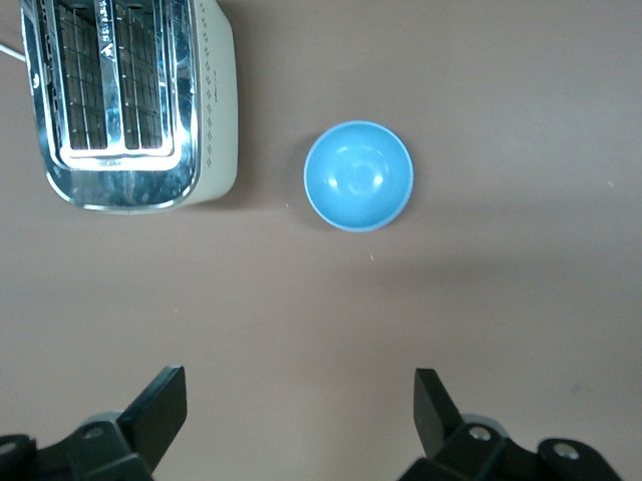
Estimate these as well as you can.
**Tell me by how much the spot at pixel [411, 431] is farther from the camera than the spot at pixel [592, 66].**
0.09 meters

**What's the camera's distance to the spot at pixel [471, 99]?**
0.52 meters

**Report the depth value at the spot at pixel [412, 312].**
0.57 meters

**What depth would a depth sensor at the camera report for the spot at pixel [493, 136]?**
0.53 meters

